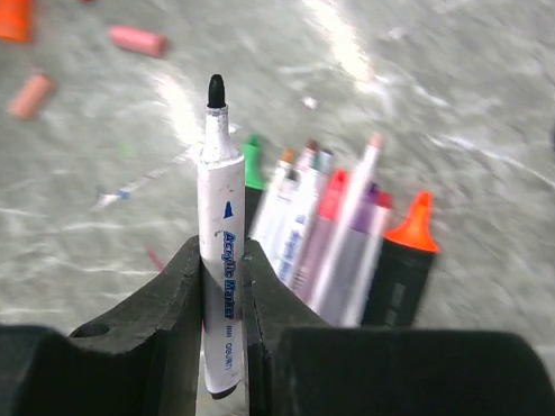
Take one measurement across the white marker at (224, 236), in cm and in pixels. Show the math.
Real span ≈ 1.3 cm
Edges: (199, 236), (244, 236)
Span in the image = 244 − 199 = 45 px
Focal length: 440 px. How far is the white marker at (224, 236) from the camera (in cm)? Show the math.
Distance = focal length × real span ÷ span in the image = 440 × 1.3 ÷ 45 = 12.7 cm
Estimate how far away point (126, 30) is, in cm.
25.3
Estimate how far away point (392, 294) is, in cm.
22.4
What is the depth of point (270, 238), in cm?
23.6
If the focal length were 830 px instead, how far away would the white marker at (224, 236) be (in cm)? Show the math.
Distance = focal length × real span ÷ span in the image = 830 × 1.3 ÷ 45 = 24.0 cm
